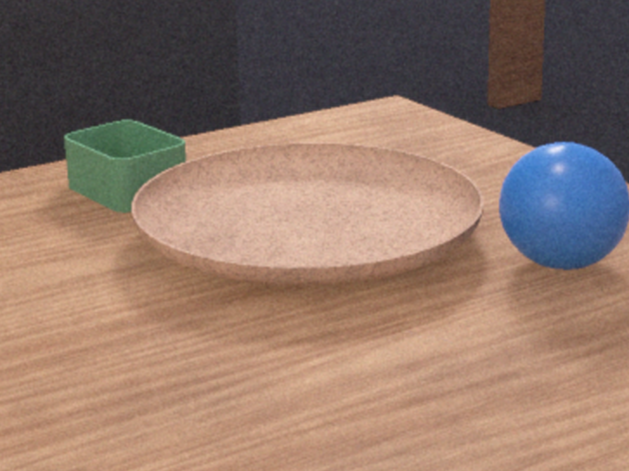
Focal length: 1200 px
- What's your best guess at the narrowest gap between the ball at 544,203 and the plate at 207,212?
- 1.1 centimeters
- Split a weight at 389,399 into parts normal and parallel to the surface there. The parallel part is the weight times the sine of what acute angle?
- 0 deg
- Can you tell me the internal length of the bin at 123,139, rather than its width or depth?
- 7.0 centimeters
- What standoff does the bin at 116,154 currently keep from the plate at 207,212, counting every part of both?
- 0.4 centimeters
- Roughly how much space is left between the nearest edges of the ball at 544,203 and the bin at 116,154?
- 20.8 centimeters
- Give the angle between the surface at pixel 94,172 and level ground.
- 90 deg
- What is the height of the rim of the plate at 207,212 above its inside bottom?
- 1.8 centimeters
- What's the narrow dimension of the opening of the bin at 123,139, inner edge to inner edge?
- 5.1 centimeters
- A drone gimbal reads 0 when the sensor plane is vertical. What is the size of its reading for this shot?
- 23 deg
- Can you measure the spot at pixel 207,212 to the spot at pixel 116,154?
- 11.7 centimeters
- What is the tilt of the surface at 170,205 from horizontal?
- 28 deg
